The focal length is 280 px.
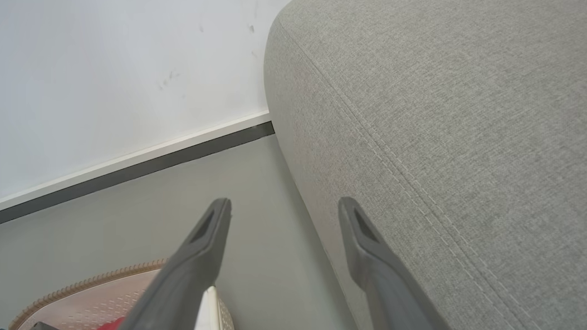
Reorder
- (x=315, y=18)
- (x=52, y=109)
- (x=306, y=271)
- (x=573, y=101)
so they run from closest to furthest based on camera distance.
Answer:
1. (x=573, y=101)
2. (x=315, y=18)
3. (x=306, y=271)
4. (x=52, y=109)

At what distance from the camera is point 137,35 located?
0.488m

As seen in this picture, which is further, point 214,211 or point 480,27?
point 480,27

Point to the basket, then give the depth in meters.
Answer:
[104, 300], 0.358 meters

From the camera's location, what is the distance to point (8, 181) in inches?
23.27

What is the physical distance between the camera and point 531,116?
0.142m

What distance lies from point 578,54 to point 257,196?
1.672 feet

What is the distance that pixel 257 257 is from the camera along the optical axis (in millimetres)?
482

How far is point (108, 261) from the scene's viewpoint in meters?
0.526

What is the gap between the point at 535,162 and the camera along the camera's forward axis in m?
0.125

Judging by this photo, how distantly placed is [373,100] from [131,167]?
620mm

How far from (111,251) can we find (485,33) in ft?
2.227

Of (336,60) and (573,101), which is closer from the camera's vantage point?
(573,101)

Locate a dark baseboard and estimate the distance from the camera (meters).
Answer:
(107, 179), 0.646 meters

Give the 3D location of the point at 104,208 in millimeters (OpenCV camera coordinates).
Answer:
(-450, 103, 628)

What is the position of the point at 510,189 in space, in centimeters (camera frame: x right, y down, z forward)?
(10.1, 1.1, 12.4)

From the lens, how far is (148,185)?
25.70 inches

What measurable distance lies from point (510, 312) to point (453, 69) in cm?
15.0

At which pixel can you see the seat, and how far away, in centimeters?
(466, 144), 14.9 centimeters

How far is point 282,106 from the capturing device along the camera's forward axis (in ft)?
1.157
